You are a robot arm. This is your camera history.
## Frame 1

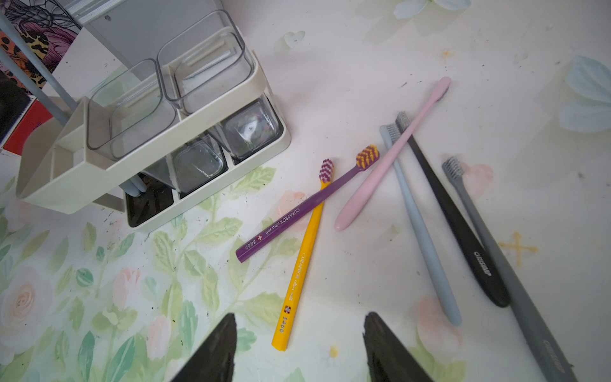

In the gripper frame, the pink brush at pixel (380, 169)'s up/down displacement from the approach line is 0.6 inches up.
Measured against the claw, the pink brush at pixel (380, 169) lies right.
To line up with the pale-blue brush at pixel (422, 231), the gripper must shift right.
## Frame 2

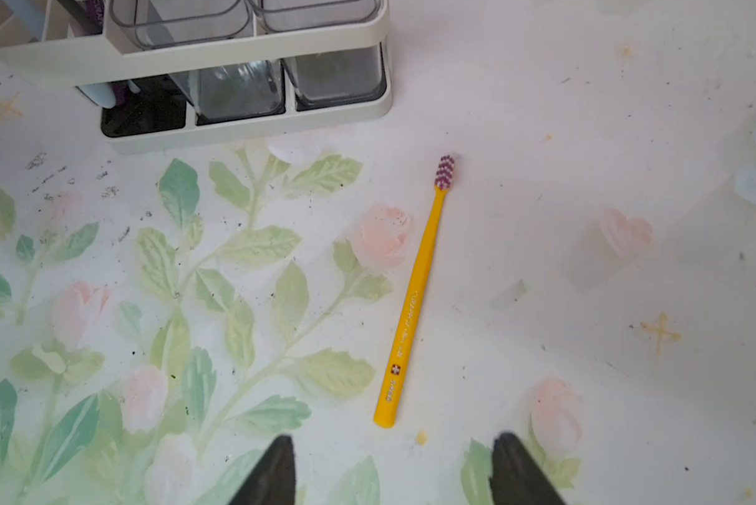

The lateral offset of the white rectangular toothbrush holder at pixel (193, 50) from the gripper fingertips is 4.7 inches to the left.
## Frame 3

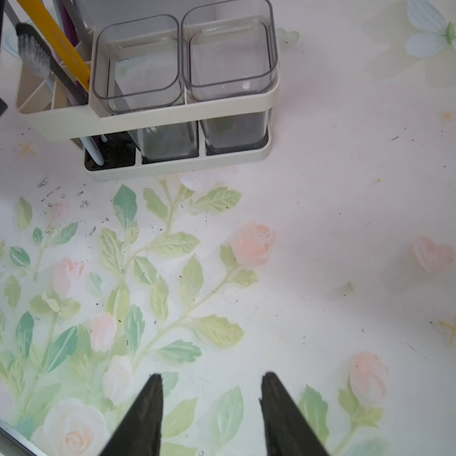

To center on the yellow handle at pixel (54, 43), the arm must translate left.
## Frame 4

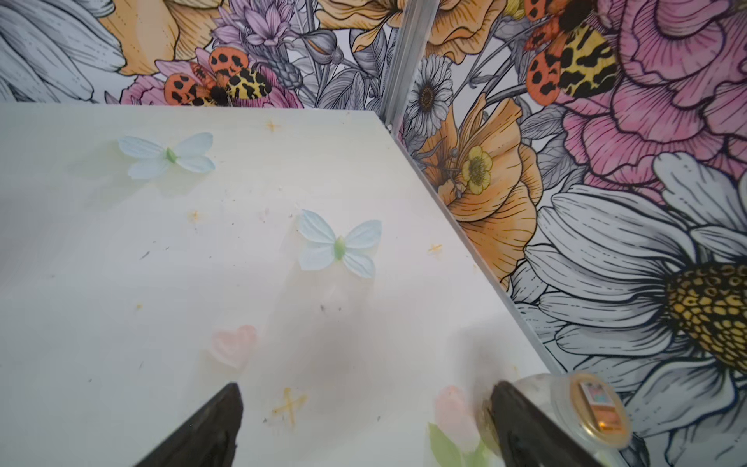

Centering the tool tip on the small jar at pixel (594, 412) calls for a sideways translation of 5.4 inches to the right.
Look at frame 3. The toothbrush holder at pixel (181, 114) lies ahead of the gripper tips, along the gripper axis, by 7.1 inches.
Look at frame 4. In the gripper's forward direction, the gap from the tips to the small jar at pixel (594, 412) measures 1.5 inches.
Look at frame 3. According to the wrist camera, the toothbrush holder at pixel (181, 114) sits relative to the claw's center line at 3.1 inches up.
